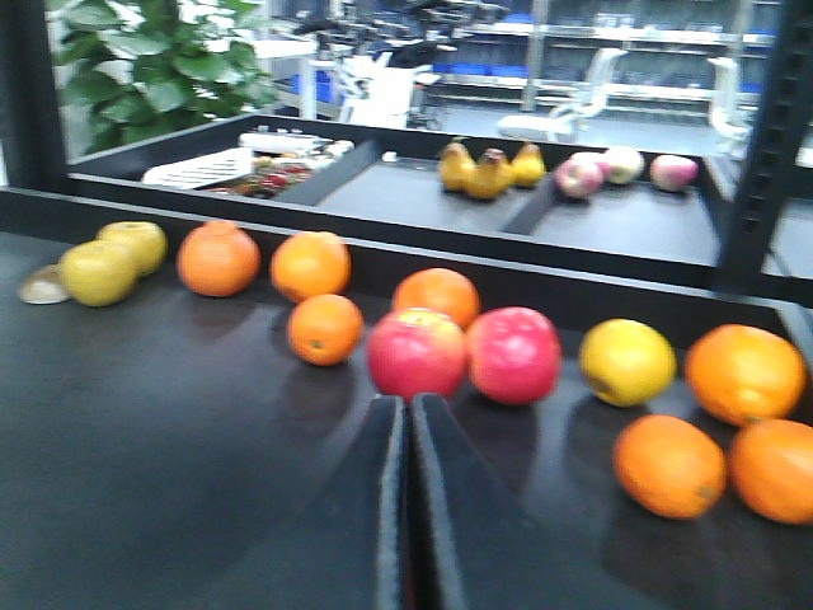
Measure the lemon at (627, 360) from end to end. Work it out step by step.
Real size ≈ 8.3 cm
Edges: (605, 321), (649, 400)
Size in the image = √((649 - 605)² + (400 - 321)²) = 90 px
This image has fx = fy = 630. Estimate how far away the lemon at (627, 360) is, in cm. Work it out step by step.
Depth = focal length · real size / size in the image = 630 · 8.3 / 90 = 58.1 cm
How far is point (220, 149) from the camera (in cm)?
152.7
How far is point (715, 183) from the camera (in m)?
1.21
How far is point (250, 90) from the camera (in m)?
2.53
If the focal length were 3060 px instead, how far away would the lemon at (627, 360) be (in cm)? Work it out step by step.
Depth = focal length · real size / size in the image = 3060 · 8.3 / 90 = 282.2 cm
